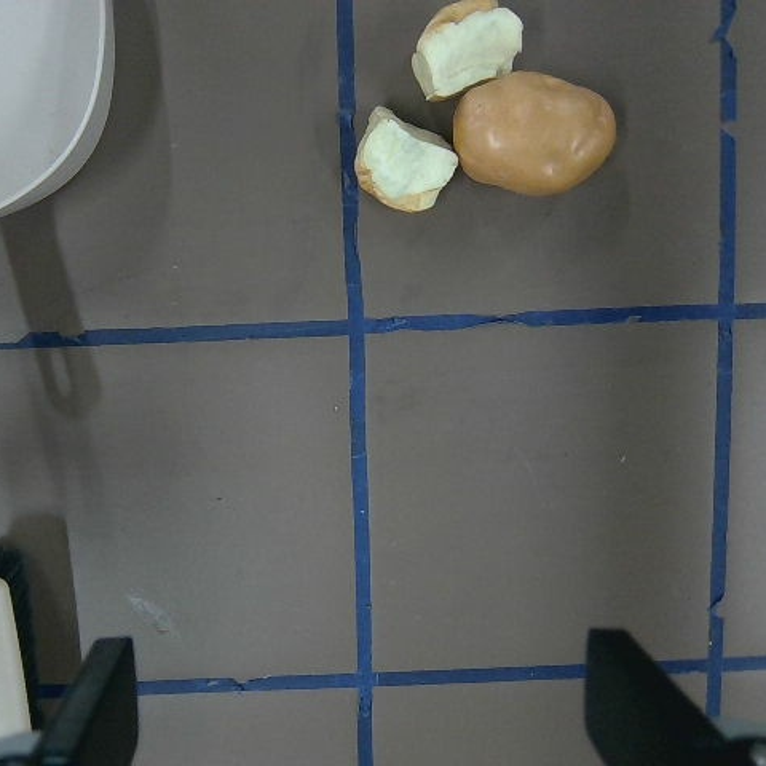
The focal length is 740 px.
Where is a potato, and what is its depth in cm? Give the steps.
Pixel: (532, 134)
Endpoints: (455, 112), (607, 154)
Size in the image = √((607 − 455)² + (154 − 112)²) = 158 px
Real size ≈ 9.2 cm
Depth = focal length × real size ÷ size in the image = 740 × 9.2 ÷ 158 = 43.1 cm
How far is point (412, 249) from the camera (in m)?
0.471
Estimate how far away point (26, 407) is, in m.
0.483
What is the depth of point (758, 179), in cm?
46.6
